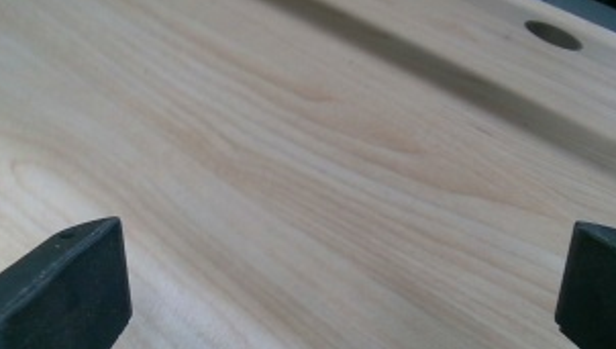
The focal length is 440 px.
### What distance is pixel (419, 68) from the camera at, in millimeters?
about 270mm

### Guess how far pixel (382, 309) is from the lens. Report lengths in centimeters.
about 13.9cm

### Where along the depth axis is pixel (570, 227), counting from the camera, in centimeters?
about 19.1cm

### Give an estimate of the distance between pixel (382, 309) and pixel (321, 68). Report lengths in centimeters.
about 14.4cm

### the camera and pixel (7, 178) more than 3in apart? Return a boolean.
true

